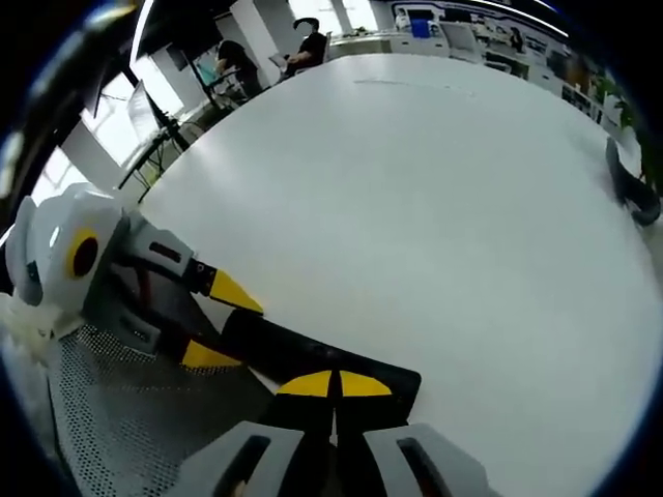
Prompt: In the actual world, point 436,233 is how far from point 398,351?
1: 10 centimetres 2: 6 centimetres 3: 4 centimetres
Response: 1: 10 centimetres

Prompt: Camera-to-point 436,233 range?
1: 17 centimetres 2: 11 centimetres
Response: 1: 17 centimetres

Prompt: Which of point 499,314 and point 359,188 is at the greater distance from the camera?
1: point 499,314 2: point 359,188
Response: 2: point 359,188

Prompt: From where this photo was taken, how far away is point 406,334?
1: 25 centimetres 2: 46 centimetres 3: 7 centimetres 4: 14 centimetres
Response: 4: 14 centimetres

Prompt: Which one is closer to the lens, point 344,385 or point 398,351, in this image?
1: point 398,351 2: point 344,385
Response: 2: point 344,385

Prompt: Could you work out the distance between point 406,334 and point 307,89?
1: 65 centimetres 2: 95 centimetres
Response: 1: 65 centimetres

